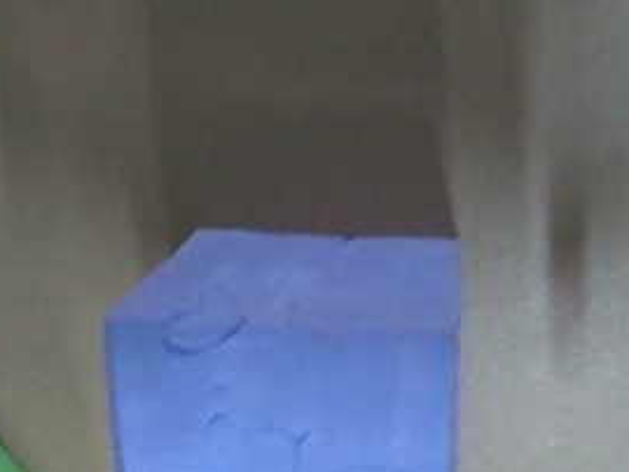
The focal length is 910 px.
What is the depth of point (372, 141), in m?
0.202
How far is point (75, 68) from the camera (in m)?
0.202
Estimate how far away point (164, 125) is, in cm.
20.4
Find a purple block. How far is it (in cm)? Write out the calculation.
Location: (286, 365)
Edge pixels: (113, 429), (454, 436)
Size in pixels = sqrt((454 - 113)^2 + (436 - 429)^2) = 341 px
Real size: about 5.8 cm
Depth = focal length * real size / size in pixels = 910 * 5.8 / 341 = 15.5 cm
